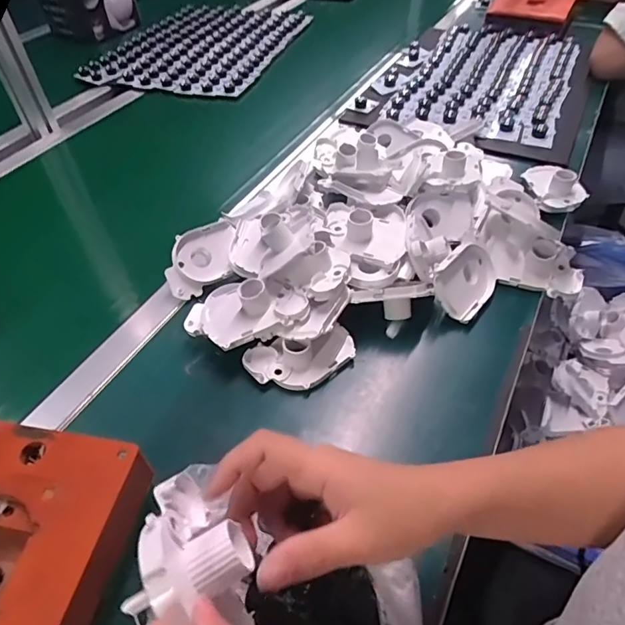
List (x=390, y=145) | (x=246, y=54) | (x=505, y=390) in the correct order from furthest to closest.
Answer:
(x=246, y=54), (x=390, y=145), (x=505, y=390)

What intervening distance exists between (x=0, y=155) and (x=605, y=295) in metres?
1.05

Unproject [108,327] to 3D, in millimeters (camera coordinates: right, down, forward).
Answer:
(-504, 38, 1171)

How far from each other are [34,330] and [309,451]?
1.06 metres

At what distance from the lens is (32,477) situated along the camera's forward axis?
0.33 meters

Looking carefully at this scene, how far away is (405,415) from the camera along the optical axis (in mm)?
432

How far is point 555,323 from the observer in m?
0.75

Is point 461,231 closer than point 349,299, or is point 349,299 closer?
point 349,299

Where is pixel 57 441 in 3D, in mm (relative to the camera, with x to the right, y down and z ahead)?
(-187, 95, 347)

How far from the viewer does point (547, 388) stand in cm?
68.5

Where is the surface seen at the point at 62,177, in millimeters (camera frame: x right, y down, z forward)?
(-460, -248, 869)

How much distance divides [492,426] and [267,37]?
0.94m

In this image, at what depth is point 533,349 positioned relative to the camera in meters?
0.74

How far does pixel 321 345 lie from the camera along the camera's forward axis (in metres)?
0.47

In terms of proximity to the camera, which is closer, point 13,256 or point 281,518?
point 281,518

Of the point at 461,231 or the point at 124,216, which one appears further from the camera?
the point at 124,216

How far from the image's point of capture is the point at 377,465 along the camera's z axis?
26.7 centimetres

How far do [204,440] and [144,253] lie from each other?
74.4 centimetres

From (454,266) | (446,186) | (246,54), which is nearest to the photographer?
(454,266)

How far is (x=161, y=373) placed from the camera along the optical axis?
1.544ft

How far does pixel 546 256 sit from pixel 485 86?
45.1cm

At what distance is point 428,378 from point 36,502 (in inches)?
13.29

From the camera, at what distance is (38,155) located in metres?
0.81
